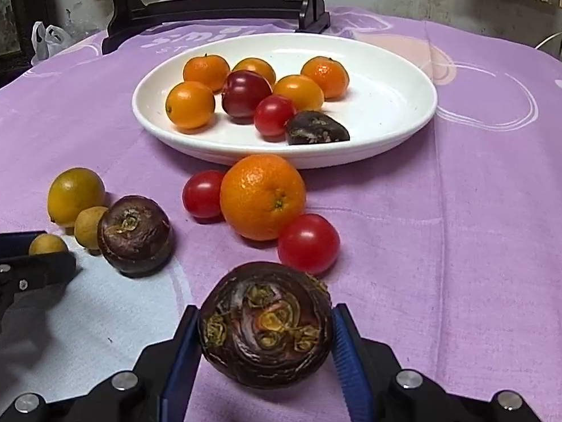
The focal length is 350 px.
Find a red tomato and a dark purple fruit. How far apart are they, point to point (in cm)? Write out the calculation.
Red tomato: at (309, 240), depth ≈ 16.0 cm
Dark purple fruit: at (265, 330), depth ≈ 10.3 cm
Offset in the image plane ≈ 3.2 cm
Depth offset = 16.0 - 10.3 = 5.7 cm
Total distance = √(offset in the image plane² + depth offset²) = √(3.2² + 5.7²) = 6.5 cm
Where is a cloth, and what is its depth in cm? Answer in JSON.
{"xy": [514, 247], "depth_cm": 16.7}
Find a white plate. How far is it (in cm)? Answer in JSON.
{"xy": [391, 99], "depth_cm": 28.6}
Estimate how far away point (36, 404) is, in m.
0.061
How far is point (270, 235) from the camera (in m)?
0.176
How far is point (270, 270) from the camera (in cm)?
11.5
